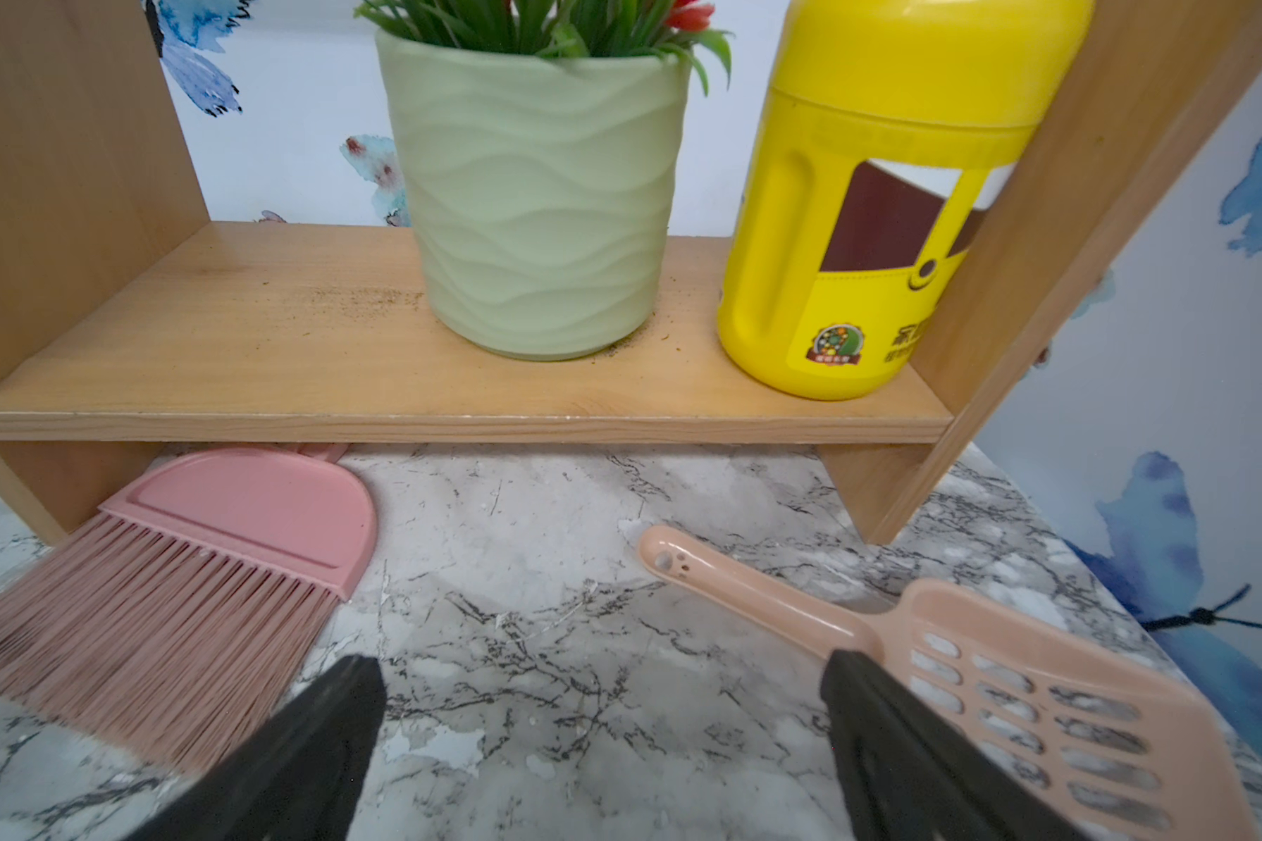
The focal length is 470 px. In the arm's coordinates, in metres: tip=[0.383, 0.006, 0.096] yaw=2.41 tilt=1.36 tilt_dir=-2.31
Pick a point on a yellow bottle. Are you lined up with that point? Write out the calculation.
Yellow bottle: pixel (912, 85)
Going straight down, the gripper lands at: (575, 813)
Error right in the image ~ 0.073 m
Error up in the image ~ 0.097 m
Image right, in the arm's axes = (cos(yaw), sin(yaw)) = (cos(2.41), sin(2.41)) = (-0.744, 0.668)
Image up, in the arm's axes = (-sin(yaw), cos(yaw)) = (-0.668, -0.744)
Move = error right * image right + error up * image up = 0.073 * (-0.744, 0.668) + 0.097 * (-0.668, -0.744) = (-0.119, -0.023) m
Target = tip + move = (0.383, 0.006) + (-0.119, -0.023) = (0.264, -0.017) m
Distance to move = sqrt((-0.119)**2 + (-0.023)**2) = 0.121 m
Lined up (within 0.02 m)? 0.121 >= 0.02, so no
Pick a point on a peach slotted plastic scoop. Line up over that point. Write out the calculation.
Peach slotted plastic scoop: pixel (1109, 739)
Going straight down, the gripper lands at: (575, 813)
Error right in the image ~ 0.184 m
Error up in the image ~ 0.021 m
Image right, in the arm's axes = (cos(yaw), sin(yaw)) = (cos(2.41), sin(2.41)) = (-0.744, 0.668)
Image up, in the arm's axes = (-sin(yaw), cos(yaw)) = (-0.668, -0.744)
Move = error right * image right + error up * image up = 0.184 * (-0.744, 0.668) + 0.021 * (-0.668, -0.744) = (-0.151, 0.107) m
Target = tip + move = (0.383, 0.006) + (-0.151, 0.107) = (0.232, 0.113) m
Distance to move = sqrt((-0.151)**2 + 0.107**2) = 0.185 m
Lined up to begin with (within 0.02 m)? 0.185 >= 0.02, so no
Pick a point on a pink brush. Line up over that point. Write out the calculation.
Pink brush: pixel (151, 637)
Going straight down, the gripper lands at: (575, 813)
Error right in the image ~ -0.152 m
Error up in the image ~ 0.039 m
Image right, in the arm's axes = (cos(yaw), sin(yaw)) = (cos(2.41), sin(2.41)) = (-0.744, 0.668)
Image up, in the arm's axes = (-sin(yaw), cos(yaw)) = (-0.668, -0.744)
Move = error right * image right + error up * image up = -0.152 * (-0.744, 0.668) + 0.039 * (-0.668, -0.744) = (0.087, -0.131) m
Target = tip + move = (0.383, 0.006) + (0.087, -0.131) = (0.470, -0.125) m
Distance to move = sqrt(0.087**2 + (-0.131)**2) = 0.157 m
Lined up to begin with (within 0.02 m)? 0.157 >= 0.02, so no
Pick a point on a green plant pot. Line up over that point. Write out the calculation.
Green plant pot: pixel (536, 146)
Going straight down, the gripper lands at: (575, 813)
Error right in the image ~ -0.021 m
Error up in the image ~ 0.106 m
Image right, in the arm's axes = (cos(yaw), sin(yaw)) = (cos(2.41), sin(2.41)) = (-0.744, 0.668)
Image up, in the arm's axes = (-sin(yaw), cos(yaw)) = (-0.668, -0.744)
Move = error right * image right + error up * image up = -0.021 * (-0.744, 0.668) + 0.106 * (-0.668, -0.744) = (-0.055, -0.093) m
Target = tip + move = (0.383, 0.006) + (-0.055, -0.093) = (0.328, -0.087) m
Distance to move = sqrt((-0.055)**2 + (-0.093)**2) = 0.108 m
Lined up to begin with (within 0.02 m)? 0.108 >= 0.02, so no
